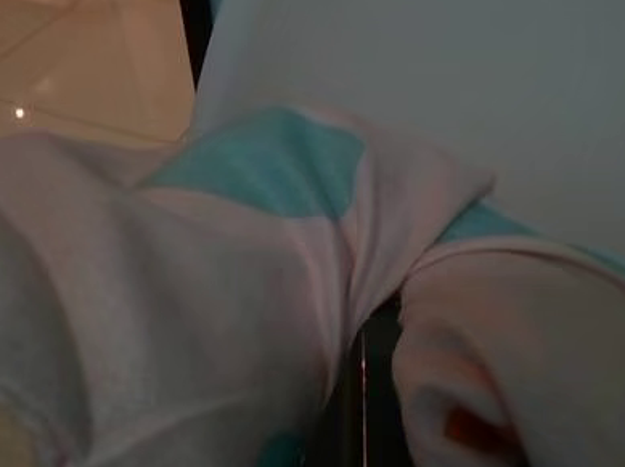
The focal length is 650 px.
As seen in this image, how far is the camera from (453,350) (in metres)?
0.071

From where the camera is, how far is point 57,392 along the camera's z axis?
0.070 metres

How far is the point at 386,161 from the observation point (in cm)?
11.4

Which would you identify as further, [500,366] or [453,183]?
[453,183]

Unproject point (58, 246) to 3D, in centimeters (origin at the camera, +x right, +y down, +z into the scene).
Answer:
(-3.1, 0.2, 8.1)

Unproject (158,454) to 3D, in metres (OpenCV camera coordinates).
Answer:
(-0.016, 0.023, 0.070)

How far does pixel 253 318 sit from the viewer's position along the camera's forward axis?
87 millimetres

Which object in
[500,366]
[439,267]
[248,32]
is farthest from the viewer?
[248,32]

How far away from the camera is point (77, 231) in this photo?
0.275 ft

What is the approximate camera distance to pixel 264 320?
89 millimetres

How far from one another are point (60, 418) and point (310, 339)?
1.39 inches

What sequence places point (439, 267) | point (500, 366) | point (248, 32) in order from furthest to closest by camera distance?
point (248, 32)
point (439, 267)
point (500, 366)

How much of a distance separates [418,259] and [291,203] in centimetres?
2.2

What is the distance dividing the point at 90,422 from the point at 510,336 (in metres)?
0.045

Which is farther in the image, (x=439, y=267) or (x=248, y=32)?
(x=248, y=32)

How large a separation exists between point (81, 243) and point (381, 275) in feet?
0.141

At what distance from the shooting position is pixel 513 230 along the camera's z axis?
10.5cm

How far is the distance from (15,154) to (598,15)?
313 millimetres

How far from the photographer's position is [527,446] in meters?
0.060

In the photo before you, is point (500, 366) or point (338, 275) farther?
point (338, 275)

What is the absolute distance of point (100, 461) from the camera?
6.8 cm

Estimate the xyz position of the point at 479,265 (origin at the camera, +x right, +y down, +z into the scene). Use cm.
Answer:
(2.4, 0.5, 9.4)

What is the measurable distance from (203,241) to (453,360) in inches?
1.60
